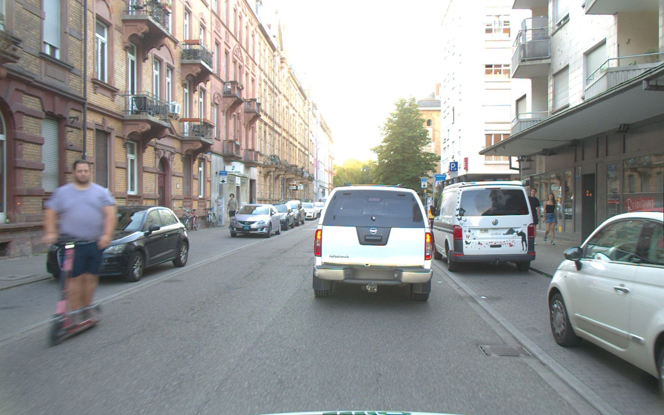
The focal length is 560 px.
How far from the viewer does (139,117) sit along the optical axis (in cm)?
2083

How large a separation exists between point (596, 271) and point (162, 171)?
22735mm

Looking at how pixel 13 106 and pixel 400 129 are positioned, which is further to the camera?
pixel 400 129

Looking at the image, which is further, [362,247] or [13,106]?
[13,106]

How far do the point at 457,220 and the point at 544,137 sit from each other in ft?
28.2

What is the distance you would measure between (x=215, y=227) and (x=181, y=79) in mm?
8383

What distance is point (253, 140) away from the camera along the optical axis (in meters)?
45.0

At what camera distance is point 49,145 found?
16607 millimetres

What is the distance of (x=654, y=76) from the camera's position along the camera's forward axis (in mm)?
10265

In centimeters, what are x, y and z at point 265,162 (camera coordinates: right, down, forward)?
(-647, -360, 5043)

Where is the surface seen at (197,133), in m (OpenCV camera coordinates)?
(-7.36, -3.57, 29.49)

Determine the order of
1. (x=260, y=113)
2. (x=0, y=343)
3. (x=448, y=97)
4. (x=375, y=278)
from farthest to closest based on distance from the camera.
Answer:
(x=448, y=97) > (x=260, y=113) > (x=375, y=278) > (x=0, y=343)

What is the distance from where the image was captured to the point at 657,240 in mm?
4609

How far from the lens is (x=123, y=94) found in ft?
68.8

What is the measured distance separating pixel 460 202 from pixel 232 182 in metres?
27.9

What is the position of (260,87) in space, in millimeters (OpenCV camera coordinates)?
(-6666, -9613, 48215)

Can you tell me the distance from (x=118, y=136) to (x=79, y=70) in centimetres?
317

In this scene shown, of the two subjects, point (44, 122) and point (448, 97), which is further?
point (448, 97)

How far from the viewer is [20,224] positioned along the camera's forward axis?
14280 millimetres

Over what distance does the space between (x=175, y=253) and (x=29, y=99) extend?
6413 millimetres

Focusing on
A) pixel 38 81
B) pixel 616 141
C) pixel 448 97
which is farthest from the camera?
pixel 448 97

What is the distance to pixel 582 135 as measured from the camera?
60.2ft

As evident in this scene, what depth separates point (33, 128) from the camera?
50.2 ft
